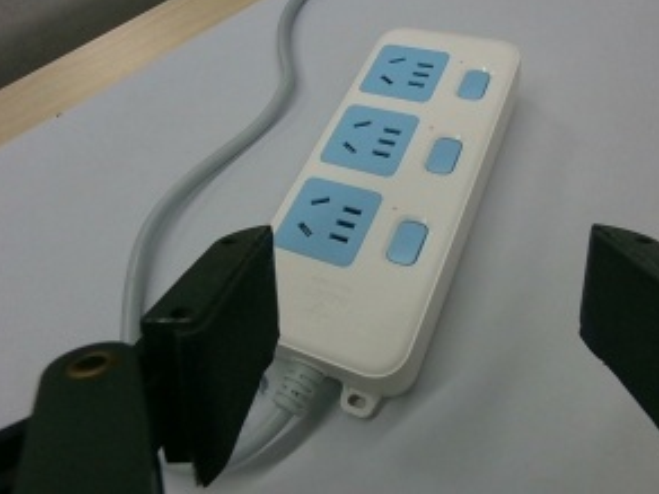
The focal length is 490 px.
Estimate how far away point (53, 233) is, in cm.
24.4
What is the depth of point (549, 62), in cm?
26.2
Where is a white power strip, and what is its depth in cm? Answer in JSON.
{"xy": [378, 210], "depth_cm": 18.8}
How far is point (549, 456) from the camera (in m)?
0.162
